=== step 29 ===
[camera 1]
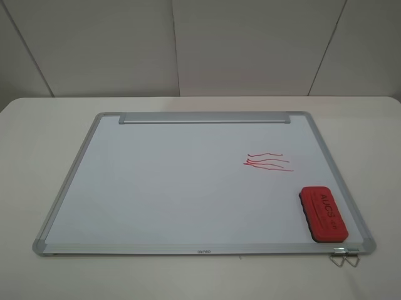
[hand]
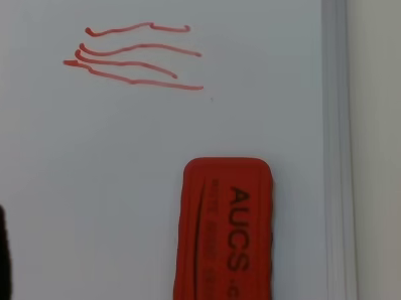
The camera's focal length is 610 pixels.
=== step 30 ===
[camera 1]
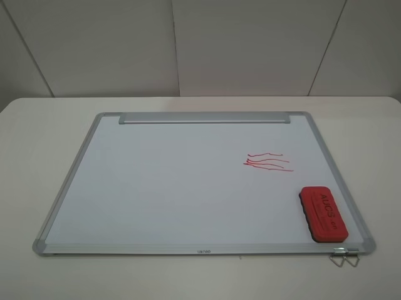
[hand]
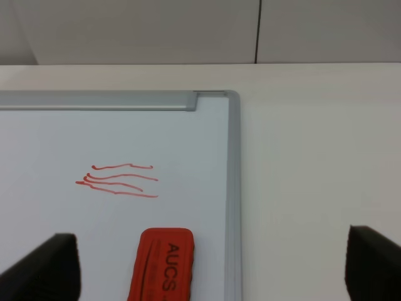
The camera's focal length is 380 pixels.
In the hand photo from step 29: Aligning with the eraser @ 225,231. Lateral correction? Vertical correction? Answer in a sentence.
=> That's 1.6 cm right and 16.4 cm down.
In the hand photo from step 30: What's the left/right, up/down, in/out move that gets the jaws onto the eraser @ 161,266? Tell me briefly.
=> Estimate: 3.6 cm left, 18.2 cm down and 21.3 cm forward.
